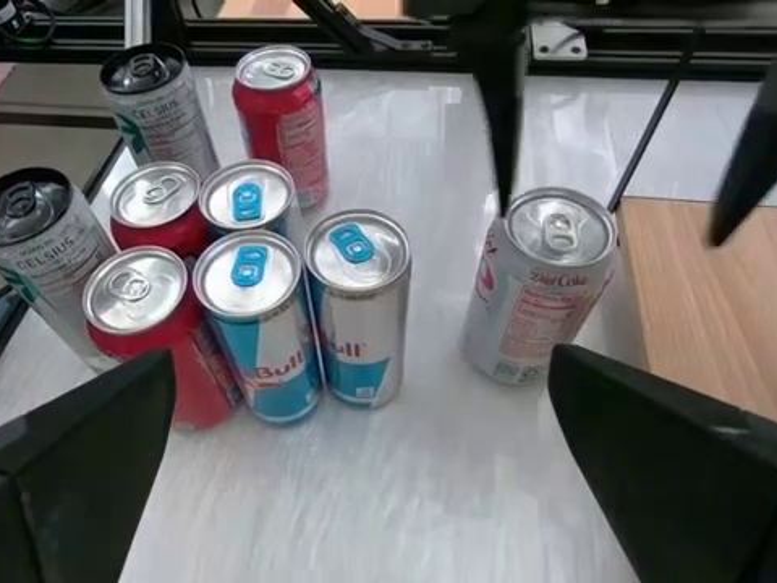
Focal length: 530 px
Gripper needs to line up with the black-topped can seen at x=146, y=75. Right or left?

left

Which lateral direction in the image, right or left, should the red can seen at x=275, y=91 be shifted to align with the gripper?

right

robot gripper, reach the black-topped can seen at x=146, y=75: which vertical image direction?

up

